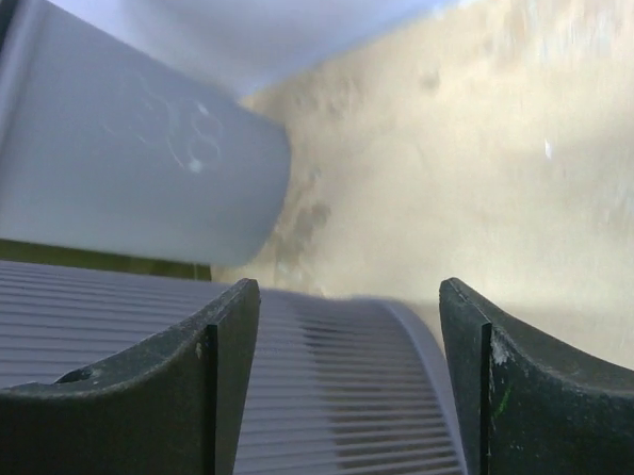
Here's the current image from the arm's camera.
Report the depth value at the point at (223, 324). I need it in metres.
0.108 metres
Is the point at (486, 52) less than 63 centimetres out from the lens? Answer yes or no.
yes
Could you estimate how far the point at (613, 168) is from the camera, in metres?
0.243 metres
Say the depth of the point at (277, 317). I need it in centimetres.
26.3 centimetres
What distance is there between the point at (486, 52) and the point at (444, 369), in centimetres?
23.4 centimetres
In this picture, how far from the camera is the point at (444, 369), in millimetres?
292 millimetres
